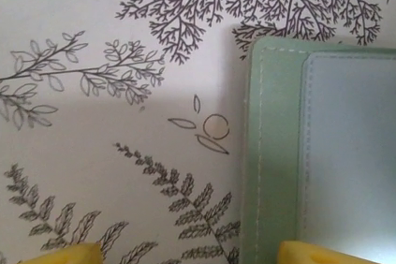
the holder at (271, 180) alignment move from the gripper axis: 2.1cm to the right, then 1.5cm up
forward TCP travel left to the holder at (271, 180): 1.2cm
